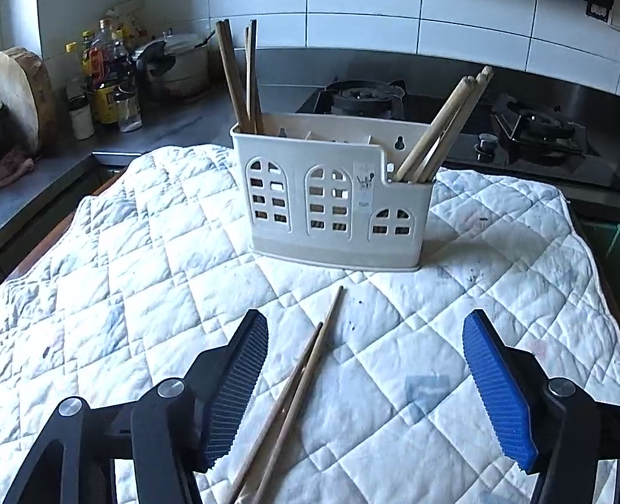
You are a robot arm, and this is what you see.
Depth reading at the surface at (186, 8)? [centimetres] -> 96.8
Determine whether the surface at (560, 425) or the surface at (114, 246) is closer to the camera. -> surface at (560, 425)
Need depth of the surface at (313, 184) from the camera. [centimetres] -> 33.4
How far does the camera sit from the surface at (166, 43)? [centimetres] -> 85.4
Could you tell me how far apart the surface at (560, 425) and the surface at (186, 8) really are? [centimetres] -> 131.5
